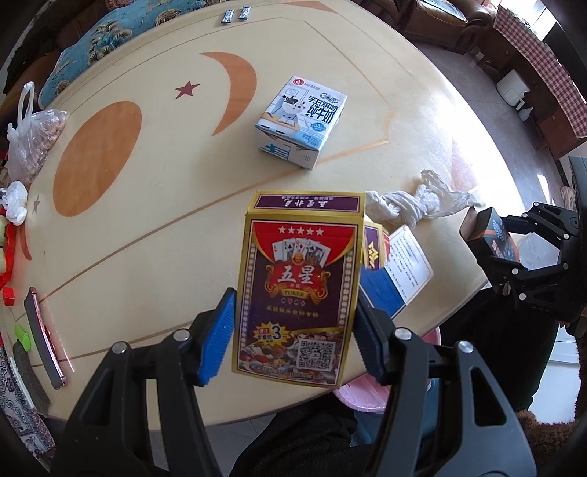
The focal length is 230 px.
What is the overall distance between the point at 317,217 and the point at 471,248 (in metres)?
0.185

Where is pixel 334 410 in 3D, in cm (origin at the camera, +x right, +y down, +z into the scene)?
(8.5, 36.5, 36.4)

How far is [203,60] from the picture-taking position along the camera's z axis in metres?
0.254

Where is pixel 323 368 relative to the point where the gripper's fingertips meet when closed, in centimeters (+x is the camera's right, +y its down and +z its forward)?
(1.4, 3.0, -3.5)

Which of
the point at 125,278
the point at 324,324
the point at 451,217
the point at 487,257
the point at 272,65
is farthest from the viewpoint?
the point at 272,65

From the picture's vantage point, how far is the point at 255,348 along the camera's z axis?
0.102 m

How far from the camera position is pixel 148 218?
0.671 feet

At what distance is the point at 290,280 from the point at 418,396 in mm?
73

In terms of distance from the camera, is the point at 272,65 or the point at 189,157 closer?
the point at 189,157

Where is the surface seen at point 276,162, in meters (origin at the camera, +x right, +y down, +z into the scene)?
(-0.018, -0.075, 0.223)

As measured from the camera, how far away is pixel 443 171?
0.771 ft

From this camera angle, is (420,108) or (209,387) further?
(420,108)

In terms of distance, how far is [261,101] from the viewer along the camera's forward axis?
238mm

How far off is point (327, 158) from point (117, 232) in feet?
0.816

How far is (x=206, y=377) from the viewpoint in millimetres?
65

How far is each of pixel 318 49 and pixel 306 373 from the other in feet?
1.325

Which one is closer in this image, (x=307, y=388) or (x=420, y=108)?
(x=307, y=388)

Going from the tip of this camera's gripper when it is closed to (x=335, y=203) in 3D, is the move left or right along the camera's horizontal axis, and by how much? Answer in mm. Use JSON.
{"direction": "right", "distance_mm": 20}

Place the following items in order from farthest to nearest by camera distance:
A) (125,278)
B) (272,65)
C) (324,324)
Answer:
(272,65)
(125,278)
(324,324)

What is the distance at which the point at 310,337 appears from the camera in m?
0.098

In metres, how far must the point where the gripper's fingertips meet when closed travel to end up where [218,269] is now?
0.098

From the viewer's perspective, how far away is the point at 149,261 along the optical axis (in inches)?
7.73

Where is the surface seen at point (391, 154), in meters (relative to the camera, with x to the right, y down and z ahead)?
(0.113, -0.095, 0.233)

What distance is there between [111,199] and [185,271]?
0.142 metres

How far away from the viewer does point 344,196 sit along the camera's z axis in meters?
0.109

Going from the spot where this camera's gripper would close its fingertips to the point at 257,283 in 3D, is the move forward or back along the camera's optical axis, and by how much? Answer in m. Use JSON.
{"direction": "back", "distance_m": 0.024}

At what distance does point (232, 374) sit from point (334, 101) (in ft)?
0.934
